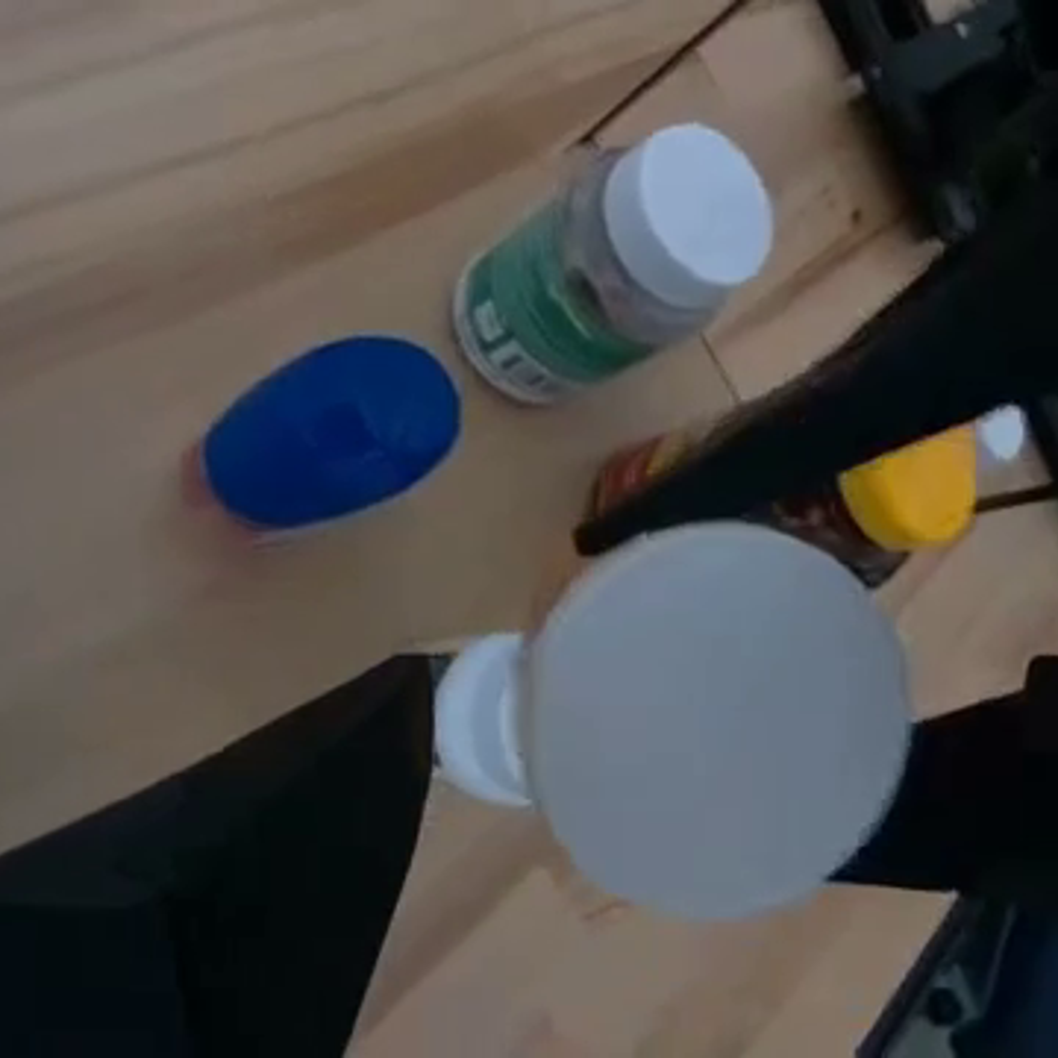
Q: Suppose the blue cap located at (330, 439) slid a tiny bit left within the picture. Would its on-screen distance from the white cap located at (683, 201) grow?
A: yes
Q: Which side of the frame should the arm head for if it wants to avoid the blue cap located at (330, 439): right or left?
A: right
